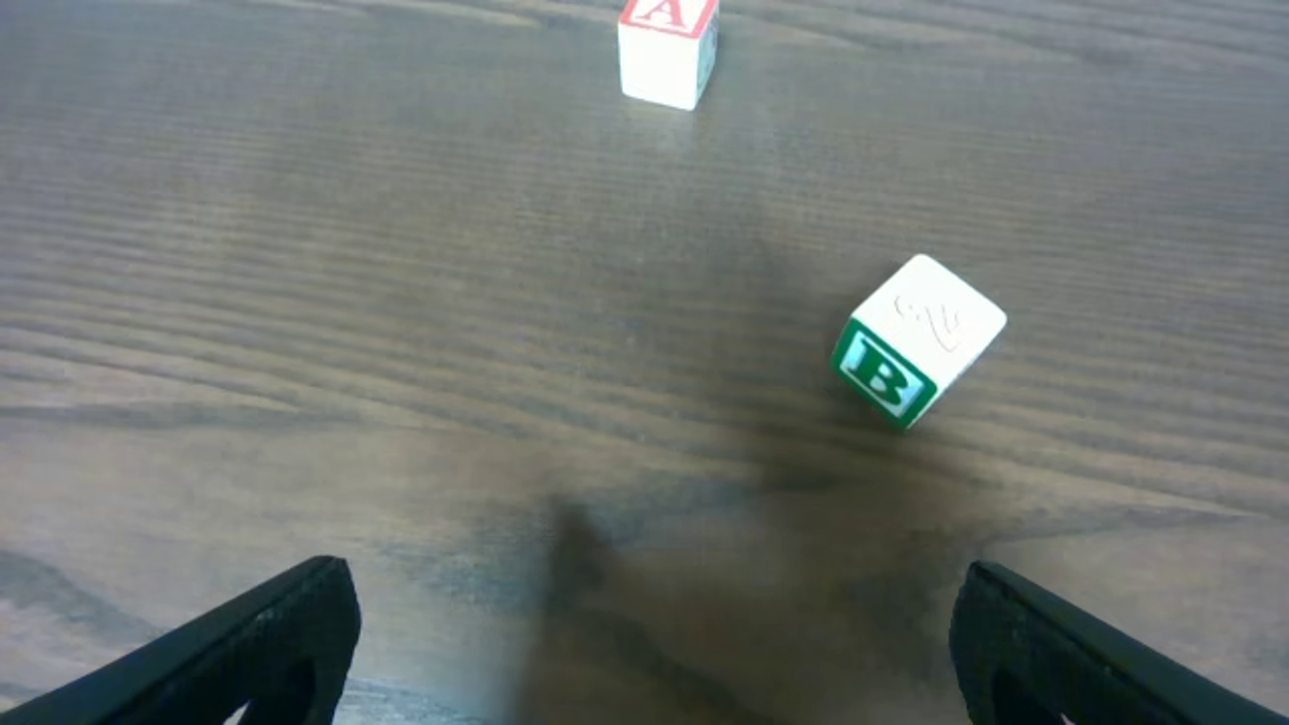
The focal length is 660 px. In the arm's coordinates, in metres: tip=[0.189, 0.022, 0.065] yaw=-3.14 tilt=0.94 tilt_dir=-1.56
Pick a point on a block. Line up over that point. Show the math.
Block: at (929, 323)
Where the gripper would land: (648, 644)
Offset right in the picture ≈ 0.074 m
Offset up in the picture ≈ 0.076 m
Picture right, in the arm's axes = (cos(yaw), sin(yaw)) = (cos(-3.14), sin(-3.14)) = (-1.000, -0.002)
Picture up, in the arm's axes = (-sin(yaw), cos(yaw)) = (0.002, -1.000)
Move = offset right * picture right + offset up * picture up = 0.074 * (-1.000, -0.002) + 0.076 * (0.002, -1.000) = (-0.074, -0.076) m
Goal = tip + move = (0.189, 0.022) + (-0.074, -0.076) = (0.115, -0.054) m
Distance to move = sqrt((-0.074)^2 + (-0.076)^2) = 0.106 m
Lined up to begin with (within 0.02 m)? 0.106 >= 0.02, so no
